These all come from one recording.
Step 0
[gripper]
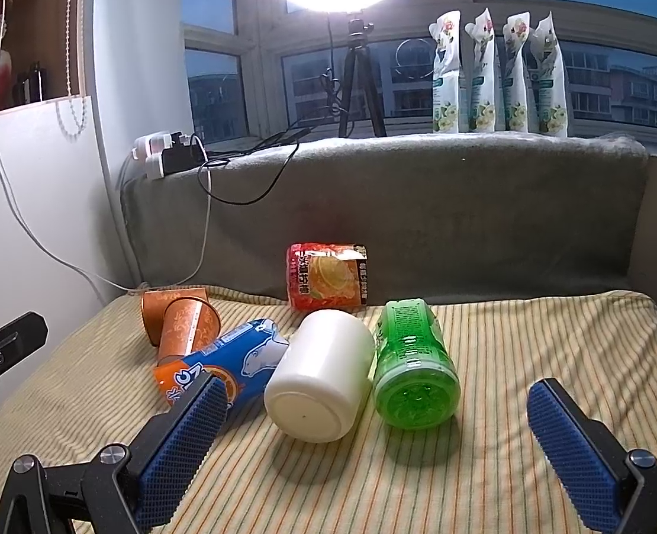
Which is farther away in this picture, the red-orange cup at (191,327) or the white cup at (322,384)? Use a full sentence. Checking the red-orange cup at (191,327) against the white cup at (322,384), the farther from the camera turns out to be the red-orange cup.
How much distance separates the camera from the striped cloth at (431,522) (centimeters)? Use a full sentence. From the viewpoint of this photo, the striped cloth at (431,522) is 17.9 centimeters away.
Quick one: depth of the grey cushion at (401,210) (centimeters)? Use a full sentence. In this image, the depth of the grey cushion at (401,210) is roughly 45.1 centimeters.
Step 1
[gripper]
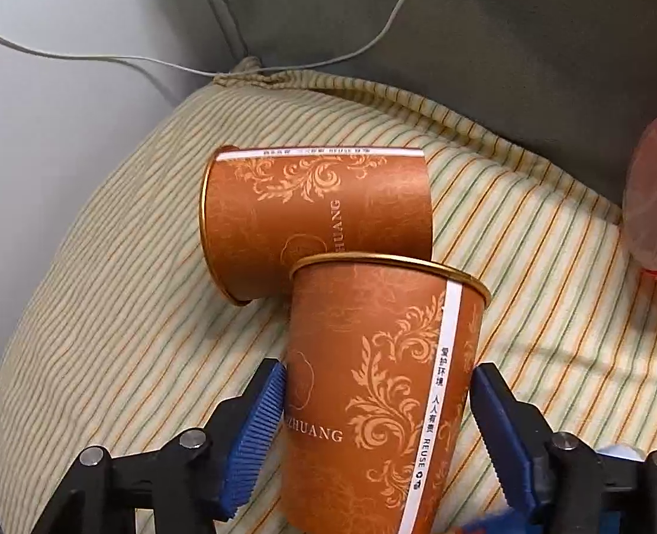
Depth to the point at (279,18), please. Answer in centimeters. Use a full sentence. The camera is separated from the point at (279,18) by 25.6 centimeters.
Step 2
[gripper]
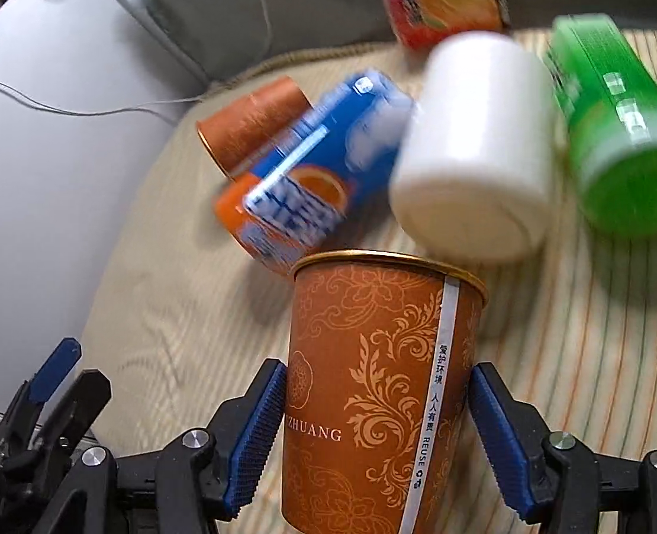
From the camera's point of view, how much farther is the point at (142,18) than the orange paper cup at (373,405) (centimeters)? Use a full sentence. With the orange paper cup at (373,405) set to zero depth, the point at (142,18) sits at 34.0 centimeters.
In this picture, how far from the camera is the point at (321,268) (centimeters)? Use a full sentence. The point at (321,268) sits 10.3 centimeters from the camera.
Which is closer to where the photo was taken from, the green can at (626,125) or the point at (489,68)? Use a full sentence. For the green can at (626,125) versus the point at (489,68), closer to the camera is the green can at (626,125).
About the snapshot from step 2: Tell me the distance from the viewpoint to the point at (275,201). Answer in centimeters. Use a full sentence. The range from the camera to the point at (275,201) is 18.8 centimeters.
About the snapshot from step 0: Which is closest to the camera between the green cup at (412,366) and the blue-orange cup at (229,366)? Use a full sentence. From the camera's viewpoint, the closer of the green cup at (412,366) and the blue-orange cup at (229,366) is the green cup.
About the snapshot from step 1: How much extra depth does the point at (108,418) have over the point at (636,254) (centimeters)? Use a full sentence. Relative to the point at (636,254), the point at (108,418) is further back by 4.2 centimeters.
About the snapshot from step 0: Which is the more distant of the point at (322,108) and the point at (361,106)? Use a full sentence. Between the point at (322,108) and the point at (361,106), the one lying at greater depth is the point at (322,108).
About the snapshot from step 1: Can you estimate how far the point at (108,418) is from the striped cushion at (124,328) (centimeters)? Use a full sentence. As the crow flies, the striped cushion at (124,328) to the point at (108,418) is 5.5 centimeters.
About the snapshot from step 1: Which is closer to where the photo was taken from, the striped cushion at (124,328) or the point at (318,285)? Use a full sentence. From the camera's viewpoint, the closer of the striped cushion at (124,328) and the point at (318,285) is the point at (318,285).
